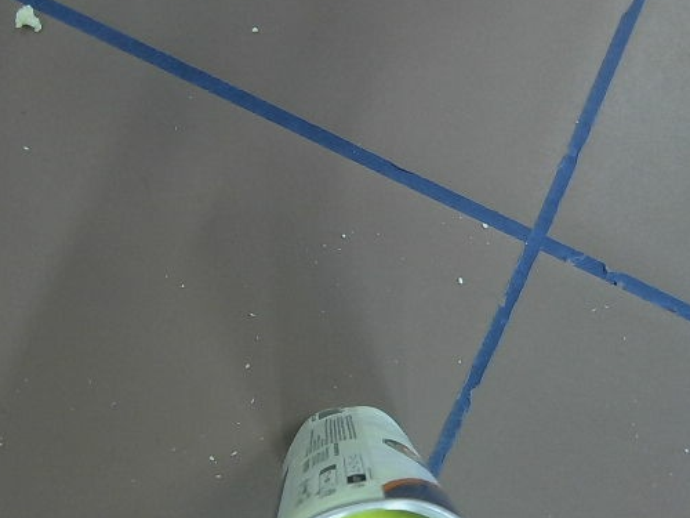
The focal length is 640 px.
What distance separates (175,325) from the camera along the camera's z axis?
0.386 metres

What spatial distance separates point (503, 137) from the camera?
40.1 cm

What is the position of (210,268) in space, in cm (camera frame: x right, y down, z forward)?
(-8.1, 0.6, 38.9)

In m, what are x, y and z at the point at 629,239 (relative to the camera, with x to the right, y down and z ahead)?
(0.179, -0.012, 0.399)

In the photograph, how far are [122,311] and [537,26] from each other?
312 millimetres

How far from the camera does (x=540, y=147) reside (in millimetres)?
401

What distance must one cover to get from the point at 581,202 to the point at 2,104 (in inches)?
14.12

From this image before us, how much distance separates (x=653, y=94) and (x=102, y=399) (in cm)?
39.0

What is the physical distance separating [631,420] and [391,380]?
152 mm

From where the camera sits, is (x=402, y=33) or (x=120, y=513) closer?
(x=120, y=513)

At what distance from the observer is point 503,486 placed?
385 millimetres

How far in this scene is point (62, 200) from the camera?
389 mm

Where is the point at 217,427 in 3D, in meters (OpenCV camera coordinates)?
(-0.076, 0.101, 0.382)

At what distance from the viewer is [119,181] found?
0.391m

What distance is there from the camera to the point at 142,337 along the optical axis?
0.385 m

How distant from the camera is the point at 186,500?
379 millimetres

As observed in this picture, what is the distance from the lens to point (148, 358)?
0.384 meters

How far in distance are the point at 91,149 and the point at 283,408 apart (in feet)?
0.635

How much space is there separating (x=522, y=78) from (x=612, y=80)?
0.058 m
